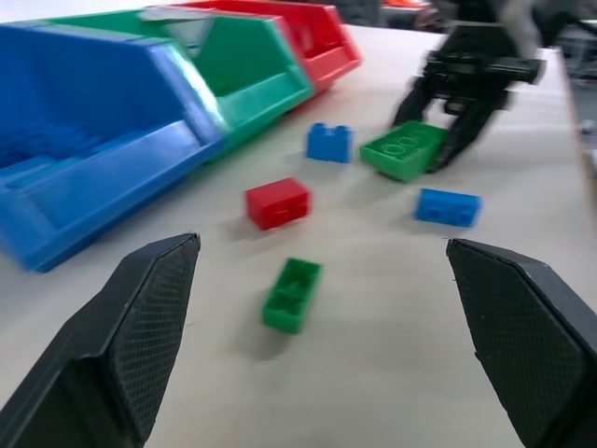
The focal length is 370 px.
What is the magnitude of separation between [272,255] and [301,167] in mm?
97

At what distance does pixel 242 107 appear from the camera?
0.251 meters

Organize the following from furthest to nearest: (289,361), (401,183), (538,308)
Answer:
1. (401,183)
2. (289,361)
3. (538,308)

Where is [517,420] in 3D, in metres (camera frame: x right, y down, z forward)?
(0.043, 0.038, 0.070)

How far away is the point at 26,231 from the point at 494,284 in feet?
0.538

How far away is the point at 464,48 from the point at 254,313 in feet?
0.773

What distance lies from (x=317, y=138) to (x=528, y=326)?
21.8 centimetres

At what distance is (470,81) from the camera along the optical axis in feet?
0.857

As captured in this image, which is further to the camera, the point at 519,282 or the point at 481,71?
the point at 481,71

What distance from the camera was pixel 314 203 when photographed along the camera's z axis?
227 millimetres

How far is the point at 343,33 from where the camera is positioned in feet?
1.291

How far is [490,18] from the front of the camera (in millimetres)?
242

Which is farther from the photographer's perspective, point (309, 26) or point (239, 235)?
point (309, 26)

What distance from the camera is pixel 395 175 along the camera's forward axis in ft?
0.806

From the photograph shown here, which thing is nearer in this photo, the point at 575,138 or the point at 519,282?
the point at 519,282

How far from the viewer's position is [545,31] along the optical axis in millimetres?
244

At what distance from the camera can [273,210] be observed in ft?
0.662

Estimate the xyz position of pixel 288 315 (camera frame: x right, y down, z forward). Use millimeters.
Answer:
(-3, 34, 141)

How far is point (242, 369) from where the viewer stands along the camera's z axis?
135mm

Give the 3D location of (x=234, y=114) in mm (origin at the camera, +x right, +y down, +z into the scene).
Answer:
(-41, -74, 243)

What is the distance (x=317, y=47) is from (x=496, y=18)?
204mm

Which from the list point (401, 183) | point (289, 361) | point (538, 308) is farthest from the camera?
point (401, 183)

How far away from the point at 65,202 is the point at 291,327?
0.361 feet
